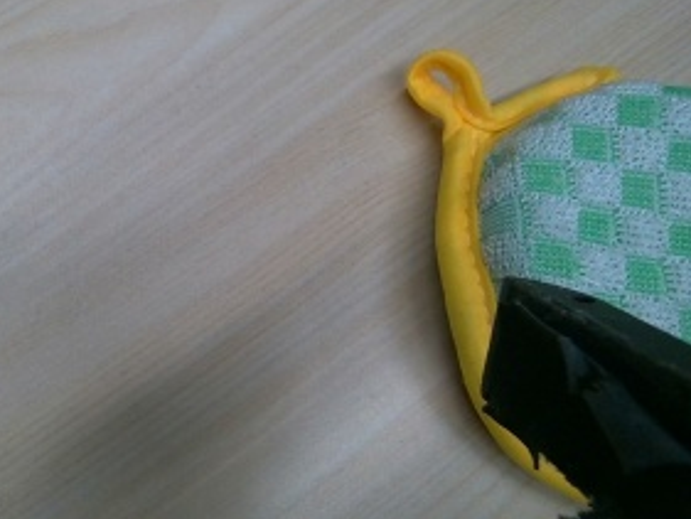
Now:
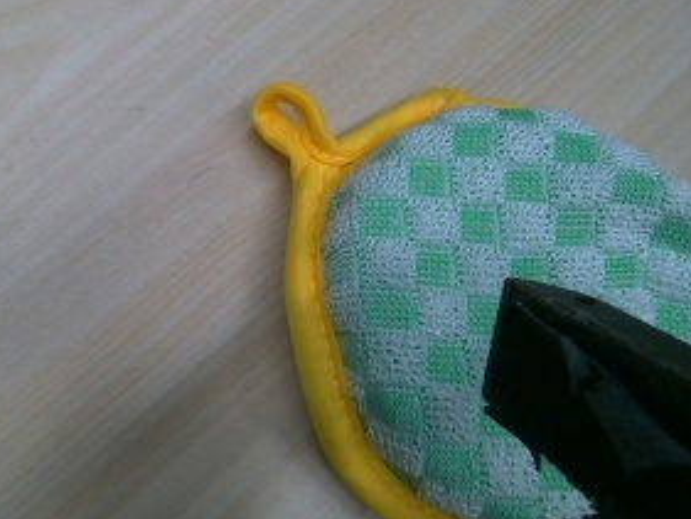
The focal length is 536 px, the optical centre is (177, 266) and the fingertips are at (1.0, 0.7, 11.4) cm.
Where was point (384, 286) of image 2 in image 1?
[547, 238]
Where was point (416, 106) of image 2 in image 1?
[564, 84]
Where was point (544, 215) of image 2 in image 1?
out of view
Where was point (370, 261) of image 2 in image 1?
[534, 214]
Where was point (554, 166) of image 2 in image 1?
out of view
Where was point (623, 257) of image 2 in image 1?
out of view
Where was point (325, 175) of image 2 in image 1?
[478, 139]
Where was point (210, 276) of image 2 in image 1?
[357, 226]
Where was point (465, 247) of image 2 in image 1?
[626, 209]
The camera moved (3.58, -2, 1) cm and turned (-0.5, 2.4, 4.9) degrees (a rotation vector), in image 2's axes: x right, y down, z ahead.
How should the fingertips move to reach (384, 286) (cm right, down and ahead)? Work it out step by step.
Match in image 1: (547, 238)
Lens distortion: small
With the camera's turn undone = (547, 238) rotated by (0.5, -2.4, -4.9) degrees = (511, 204)
Parallax in x = 511 - 384 = 127 px
Pixels from centre = 511 - 177 = 334 px
Depth = (focal length · move right - pixels from centre · move ahead) / parallax = (536 · 3.58 - 334 · 1) / 127 = (1918.88 - 334) / 127 = 1584.88 / 127 = 12.5 cm
Right of the camera = (x - centre x) · depth / focal length = (384 - 177) · 12.5 / 536 = 4.8 cm
Down from the camera = (y - centre y) · depth / focal length = (286 - 266) · 12.5 / 536 = 0.5 cm
Offset = (right, down, depth) - fingertips = (4.8, 0.5, 12.5) - (1.0, 0.7, 11.4) = (3.8, -0.2, 1.1) cm
If I closed now, would that point be between the fingertips? maybe
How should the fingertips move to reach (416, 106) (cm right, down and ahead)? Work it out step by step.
Match in image 1: (564, 84)
Lens distortion: small
With the camera's turn undone = (564, 84) rotated by (0.5, -2.4, -4.9) degrees = (516, 53)
Parallax in x = 516 - 416 = 100 px
Pixels from centre = 516 - 177 = 339 px
Depth = (focal length · move right - pixels from centre · move ahead) / parallax = (536 · 3.58 - 339 · 1) / 100 = (1918.88 - 339) / 100 = 1579.88 / 100 = 15.8 cm
Right of the camera = (x - centre x) · depth / focal length = (416 - 177) · 15.8 / 536 = 7.0 cm
Down from the camera = (y - centre y) · depth / focal length = (106 - 266) · 15.8 / 536 = -4.7 cm
Offset = (right, down, depth) - fingertips = (7.0, -4.7, 15.8) - (1.0, 0.7, 11.4) = (6.0, -5.4, 4.4) cm
If I closed now, would that point be between the fingertips? no
